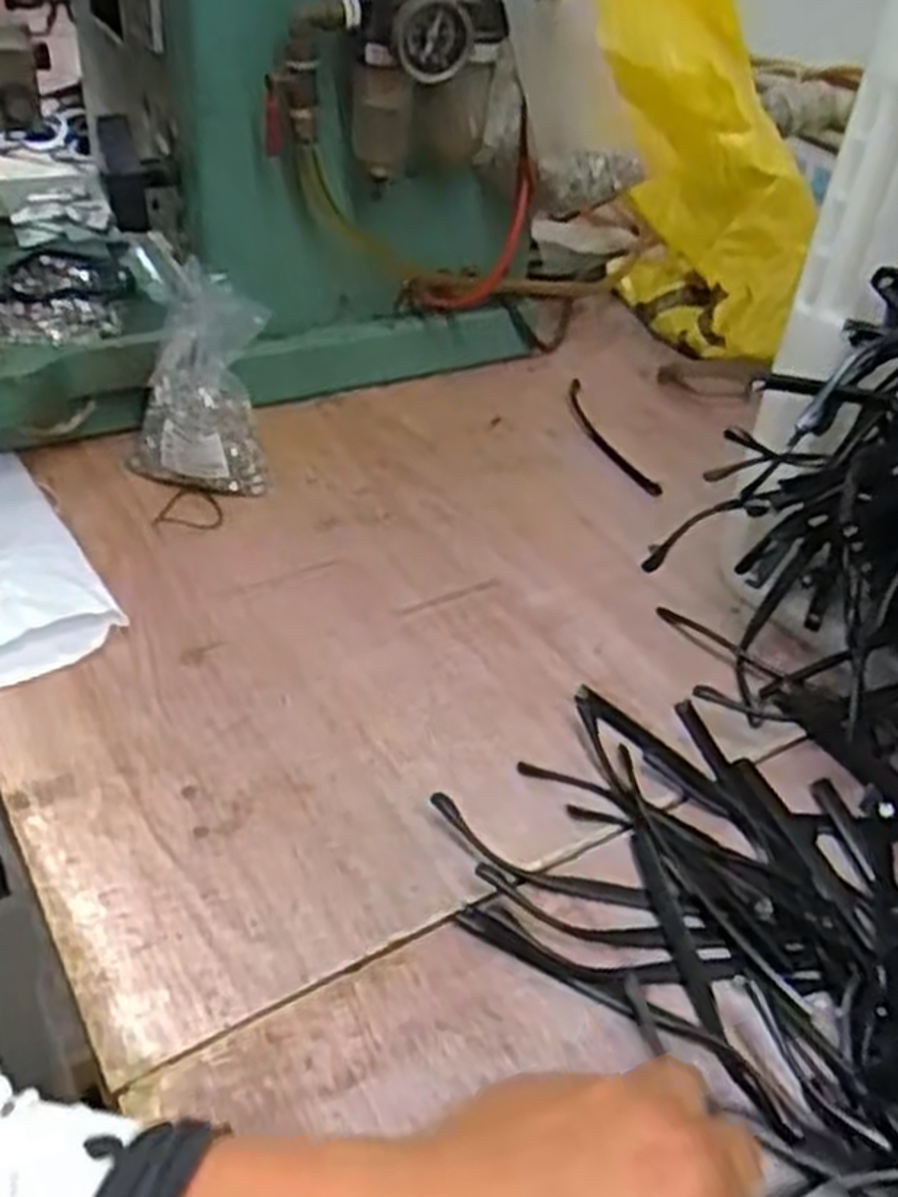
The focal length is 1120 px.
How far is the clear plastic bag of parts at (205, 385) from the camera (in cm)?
62.1
